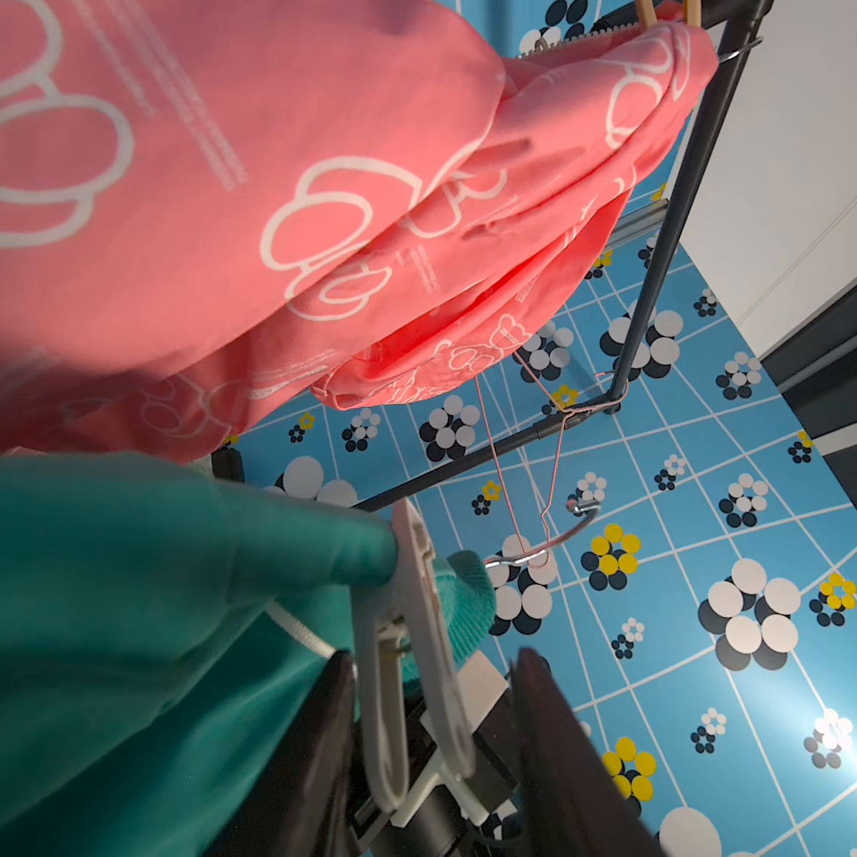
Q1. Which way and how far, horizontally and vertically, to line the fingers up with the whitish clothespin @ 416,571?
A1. I'd say 0.002 m left and 0.008 m up.

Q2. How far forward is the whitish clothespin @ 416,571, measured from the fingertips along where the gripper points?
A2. Looks like 0.018 m.

